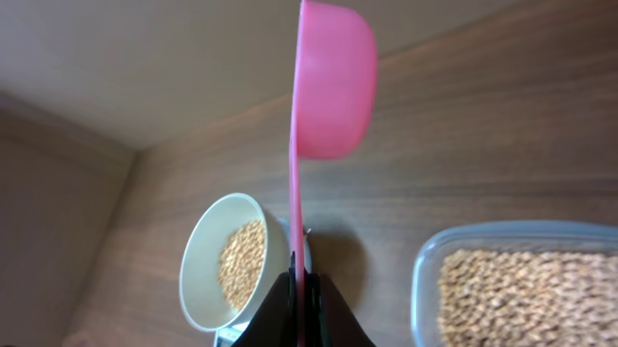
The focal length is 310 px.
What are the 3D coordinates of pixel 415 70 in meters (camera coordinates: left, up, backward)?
(-0.152, 0.141, -0.430)

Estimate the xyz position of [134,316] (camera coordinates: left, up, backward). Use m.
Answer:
(0.367, -0.308, -0.665)

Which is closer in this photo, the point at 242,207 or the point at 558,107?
the point at 558,107

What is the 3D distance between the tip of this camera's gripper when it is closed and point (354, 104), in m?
0.060

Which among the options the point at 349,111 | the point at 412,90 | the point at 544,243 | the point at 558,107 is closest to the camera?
the point at 349,111

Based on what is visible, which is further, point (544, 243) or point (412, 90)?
point (412, 90)

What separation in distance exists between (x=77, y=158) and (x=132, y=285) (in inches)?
18.73

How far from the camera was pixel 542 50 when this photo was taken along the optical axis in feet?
1.085

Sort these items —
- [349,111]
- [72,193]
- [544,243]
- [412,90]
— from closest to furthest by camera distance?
[349,111] → [544,243] → [412,90] → [72,193]

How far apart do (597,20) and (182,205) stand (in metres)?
0.731

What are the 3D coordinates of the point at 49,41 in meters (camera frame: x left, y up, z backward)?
(0.483, 0.248, -0.585)

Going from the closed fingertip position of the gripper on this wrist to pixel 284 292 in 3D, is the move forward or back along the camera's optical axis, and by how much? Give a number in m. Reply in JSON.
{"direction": "back", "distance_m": 0.017}

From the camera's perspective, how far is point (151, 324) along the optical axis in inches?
24.11

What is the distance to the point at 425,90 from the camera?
0.408 meters

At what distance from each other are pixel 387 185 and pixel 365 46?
0.303 m

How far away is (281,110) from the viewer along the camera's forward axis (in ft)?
1.974

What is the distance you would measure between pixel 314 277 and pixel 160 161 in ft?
2.997

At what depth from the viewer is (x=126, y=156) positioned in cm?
103.3

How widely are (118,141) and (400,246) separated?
97.9 centimetres

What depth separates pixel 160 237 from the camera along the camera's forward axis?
2.373ft

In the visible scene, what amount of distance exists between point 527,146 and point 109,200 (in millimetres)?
1095

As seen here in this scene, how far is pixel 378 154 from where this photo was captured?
1.370ft

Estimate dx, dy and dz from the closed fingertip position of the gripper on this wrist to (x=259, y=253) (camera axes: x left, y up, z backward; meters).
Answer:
(0.062, -0.072, -0.321)

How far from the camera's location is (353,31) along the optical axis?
104mm

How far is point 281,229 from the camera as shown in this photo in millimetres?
390

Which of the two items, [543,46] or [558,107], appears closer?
[558,107]

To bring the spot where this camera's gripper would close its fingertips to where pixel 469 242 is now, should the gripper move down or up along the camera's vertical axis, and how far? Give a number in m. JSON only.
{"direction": "down", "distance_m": 0.021}
